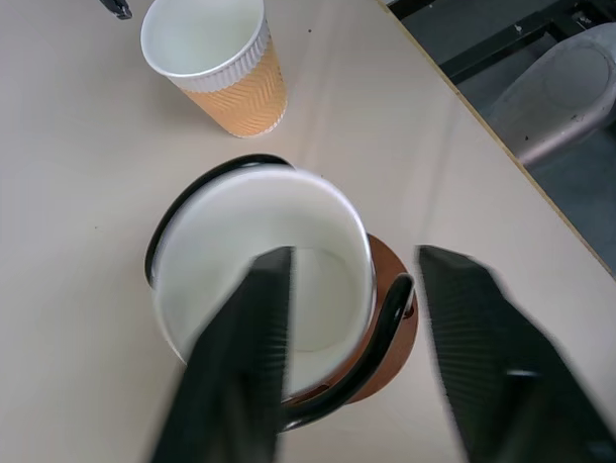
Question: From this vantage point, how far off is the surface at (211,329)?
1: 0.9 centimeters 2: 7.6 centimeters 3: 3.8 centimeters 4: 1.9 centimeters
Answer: 2

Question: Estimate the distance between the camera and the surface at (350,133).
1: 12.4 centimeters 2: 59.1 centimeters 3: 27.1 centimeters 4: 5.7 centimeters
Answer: 3

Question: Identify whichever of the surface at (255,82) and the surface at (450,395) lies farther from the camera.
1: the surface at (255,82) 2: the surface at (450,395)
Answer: 1

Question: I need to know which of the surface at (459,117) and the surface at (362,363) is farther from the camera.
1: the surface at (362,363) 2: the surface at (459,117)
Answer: 2

